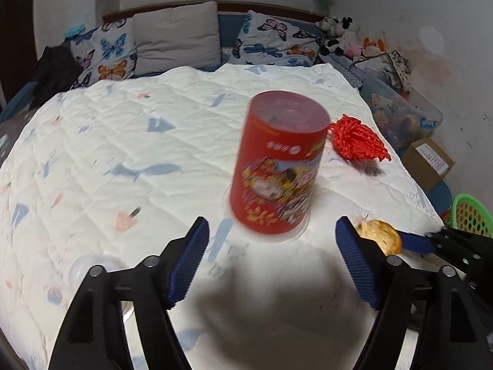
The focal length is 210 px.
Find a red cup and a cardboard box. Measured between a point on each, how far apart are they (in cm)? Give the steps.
Red cup: pixel (283, 138), depth ~ 12.0 cm
Cardboard box: pixel (427, 163), depth ~ 69.5 cm
Difference across the image ~ 64.4 cm
Depth difference = 69.5 - 12.0 = 57.5 cm
Straight-line distance = sqrt(difference across the image**2 + depth difference**2) = sqrt(64.4**2 + 57.5**2) = 86.3 cm
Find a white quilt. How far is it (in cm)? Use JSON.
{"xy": [111, 172], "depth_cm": 20.6}
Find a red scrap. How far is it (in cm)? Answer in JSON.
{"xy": [355, 141], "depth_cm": 26.6}
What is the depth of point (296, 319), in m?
0.138
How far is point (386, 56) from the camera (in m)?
0.986
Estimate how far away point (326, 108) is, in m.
0.385
